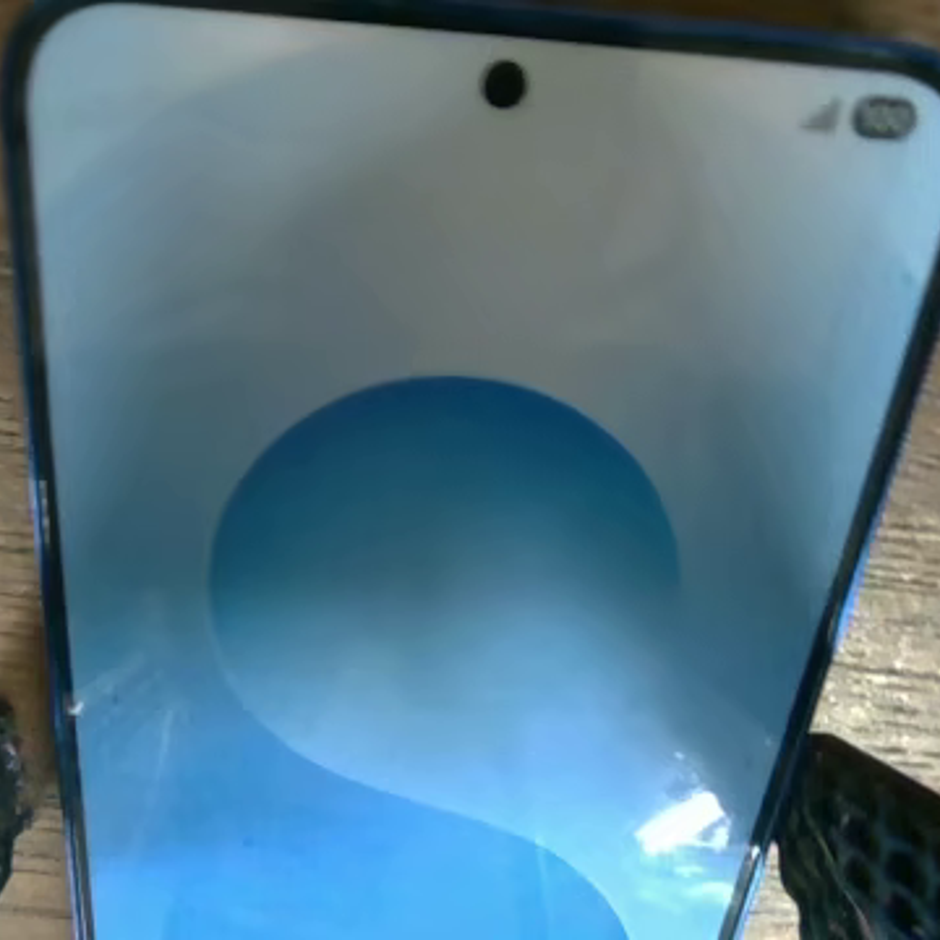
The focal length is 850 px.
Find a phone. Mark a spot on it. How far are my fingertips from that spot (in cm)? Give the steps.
Where the fingertips would meet: pixel (403, 772), depth ≈ 9.5 cm
Phone: pixel (489, 272), depth ≈ 7.1 cm
Forward = object depth - fingertip depth = 7.1 - 9.5 = -2.4 cm
Right of the fingertips ≈ 0.7 cm
Down from the fingertips ≈ -5.0 cm
Distance = sqrt(forward^2 + right^2 + down^2) = sqrt((-2.4)^2 + 0.7^2 + (-5.0)^2) = 5.6 cm
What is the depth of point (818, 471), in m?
0.077
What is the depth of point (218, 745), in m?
0.089
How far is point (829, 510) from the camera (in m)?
0.079
